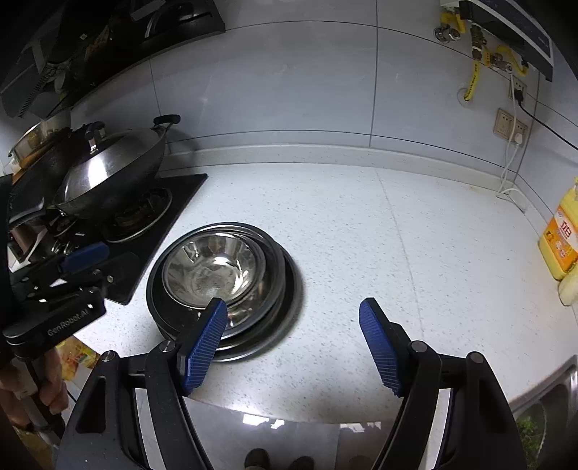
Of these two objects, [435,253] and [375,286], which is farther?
[435,253]

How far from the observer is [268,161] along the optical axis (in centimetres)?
57.1

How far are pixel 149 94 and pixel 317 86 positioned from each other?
476 millimetres

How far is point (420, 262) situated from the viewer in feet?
1.043

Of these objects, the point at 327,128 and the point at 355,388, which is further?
the point at 327,128

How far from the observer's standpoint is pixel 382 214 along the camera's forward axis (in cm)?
40.5

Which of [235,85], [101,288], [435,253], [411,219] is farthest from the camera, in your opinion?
[235,85]

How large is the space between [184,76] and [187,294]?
54.6 cm

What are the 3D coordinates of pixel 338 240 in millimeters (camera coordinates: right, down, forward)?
(80, -6, 362)

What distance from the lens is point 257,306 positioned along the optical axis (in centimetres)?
23.0

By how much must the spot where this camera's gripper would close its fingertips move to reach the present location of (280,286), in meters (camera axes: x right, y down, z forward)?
(-0.011, 0.010, 0.113)

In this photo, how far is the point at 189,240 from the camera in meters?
0.297

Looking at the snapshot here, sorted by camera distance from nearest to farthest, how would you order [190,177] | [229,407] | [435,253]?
[229,407], [435,253], [190,177]

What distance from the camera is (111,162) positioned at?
0.954 feet

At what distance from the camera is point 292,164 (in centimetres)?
55.9

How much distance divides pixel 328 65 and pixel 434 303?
520 millimetres

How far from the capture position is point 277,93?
449mm

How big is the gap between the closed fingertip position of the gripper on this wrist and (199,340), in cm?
6.2

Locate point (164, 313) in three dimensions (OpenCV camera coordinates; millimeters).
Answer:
(-146, 81, 220)

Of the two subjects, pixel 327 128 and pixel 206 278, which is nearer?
pixel 206 278

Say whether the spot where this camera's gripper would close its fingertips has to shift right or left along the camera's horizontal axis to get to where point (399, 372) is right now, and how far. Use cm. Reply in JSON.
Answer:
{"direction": "right", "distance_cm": 3.9}

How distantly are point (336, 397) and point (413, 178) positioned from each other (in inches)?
21.15

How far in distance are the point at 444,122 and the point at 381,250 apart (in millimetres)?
427

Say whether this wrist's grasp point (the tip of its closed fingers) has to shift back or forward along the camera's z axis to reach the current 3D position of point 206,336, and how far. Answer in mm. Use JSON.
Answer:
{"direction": "back", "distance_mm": 42}

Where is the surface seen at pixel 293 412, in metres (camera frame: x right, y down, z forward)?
(0.003, 0.178, 0.187)

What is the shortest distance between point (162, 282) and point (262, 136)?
445 mm

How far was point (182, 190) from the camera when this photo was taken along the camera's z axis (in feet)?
1.642
